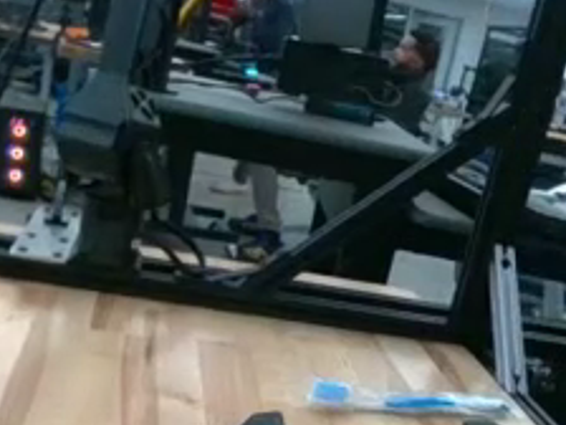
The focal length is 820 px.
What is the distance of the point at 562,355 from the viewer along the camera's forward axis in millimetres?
801

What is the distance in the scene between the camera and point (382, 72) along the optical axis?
3.584ft

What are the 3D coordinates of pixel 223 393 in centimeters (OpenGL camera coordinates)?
(-3.5, -10.7, -47.5)

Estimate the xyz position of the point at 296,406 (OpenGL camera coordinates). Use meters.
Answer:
(0.008, -0.117, -0.483)

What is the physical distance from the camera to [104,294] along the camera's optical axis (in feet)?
1.998

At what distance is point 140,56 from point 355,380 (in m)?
0.341

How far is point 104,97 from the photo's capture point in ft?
2.265

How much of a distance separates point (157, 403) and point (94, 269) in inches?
8.11

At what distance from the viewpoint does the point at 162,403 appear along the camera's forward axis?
0.449m

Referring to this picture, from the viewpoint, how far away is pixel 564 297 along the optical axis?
0.856m

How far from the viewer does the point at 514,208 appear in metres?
0.762

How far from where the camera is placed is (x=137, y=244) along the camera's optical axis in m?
0.686

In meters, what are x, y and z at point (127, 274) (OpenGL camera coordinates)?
(-0.120, -0.049, -0.634)

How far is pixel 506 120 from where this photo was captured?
2.436 feet
